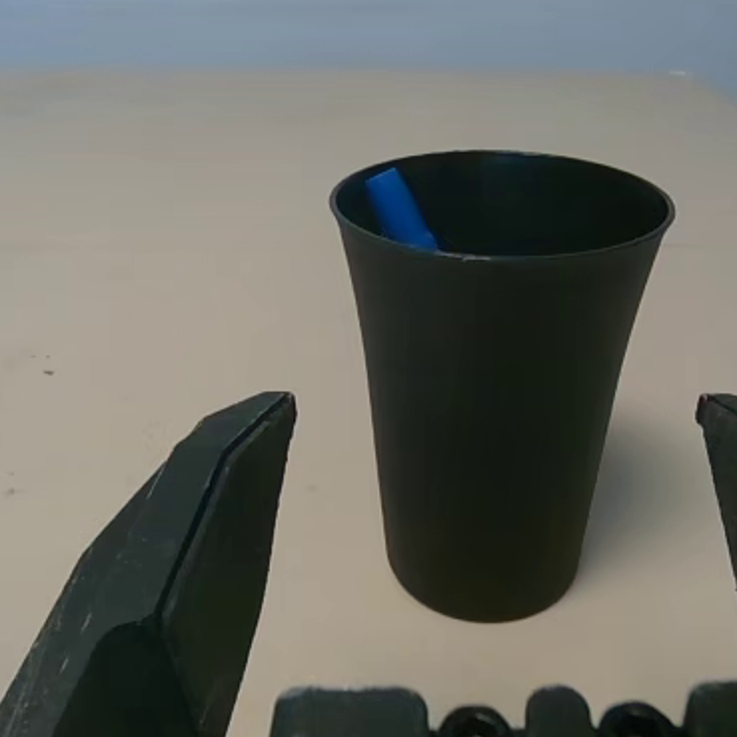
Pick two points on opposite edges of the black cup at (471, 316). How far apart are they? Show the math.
Actual size ≈ 12.9 cm
Edge pixels: (399, 581), (516, 155)
Size in the image = √((516 − 399)² + (581 − 155)²) = 442 px
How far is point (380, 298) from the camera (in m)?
0.179
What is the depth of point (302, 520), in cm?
26.1
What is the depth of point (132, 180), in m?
0.588
